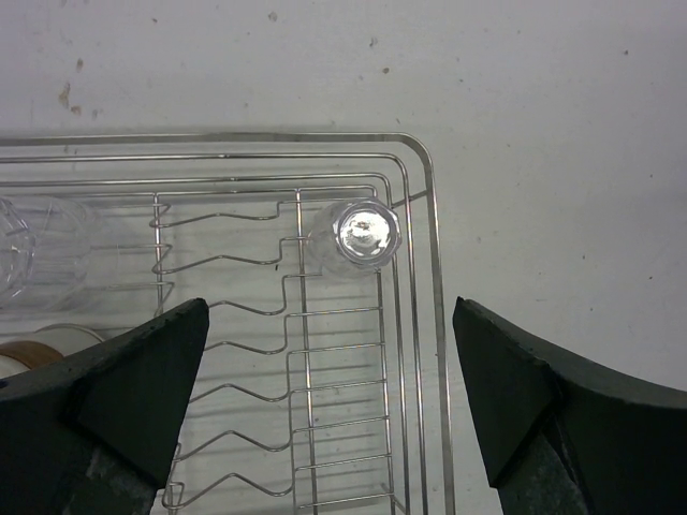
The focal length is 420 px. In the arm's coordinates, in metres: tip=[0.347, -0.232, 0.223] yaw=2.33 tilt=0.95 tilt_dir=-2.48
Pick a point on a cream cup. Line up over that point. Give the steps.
Cream cup: at (31, 351)
Going straight down, the gripper lands at: (302, 314)
Error right in the image ≈ -0.163 m
Error up in the image ≈ -0.021 m
Image right, in the arm's axes = (cos(yaw), sin(yaw)) = (cos(2.33), sin(2.33)) = (-0.688, 0.725)
Image up, in the arm's axes = (-sin(yaw), cos(yaw)) = (-0.725, -0.688)
Move = error right × image right + error up × image up = -0.163 × (-0.688, 0.725) + (-0.021) × (-0.725, -0.688) = (0.127, -0.104) m
New position = tip + move = (0.347, -0.232) + (0.127, -0.104) = (0.474, -0.336) m
Distance to move = √(0.127² + (-0.104)²) = 0.164 m
Lined up already (within 0.02 m)? 0.164 ≥ 0.02, so no
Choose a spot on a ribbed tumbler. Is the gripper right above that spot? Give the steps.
Ribbed tumbler: at (27, 251)
Going straight down, the gripper lands at: (302, 314)
Error right in the image ≈ -0.155 m
Error up in the image ≈ 0.036 m
Image right, in the arm's axes = (cos(yaw), sin(yaw)) = (cos(2.33), sin(2.33)) = (-0.688, 0.725)
Image up, in the arm's axes = (-sin(yaw), cos(yaw)) = (-0.725, -0.688)
Move = error right × image right + error up × image up = -0.155 × (-0.688, 0.725) + 0.036 × (-0.725, -0.688) = (0.081, -0.137) m
New position = tip + move = (0.347, -0.232) + (0.081, -0.137) = (0.428, -0.369) m
Distance to move = √(0.081² + (-0.137)²) = 0.159 m
Lined up (within 0.02 m)? 0.159 ≥ 0.02, so no
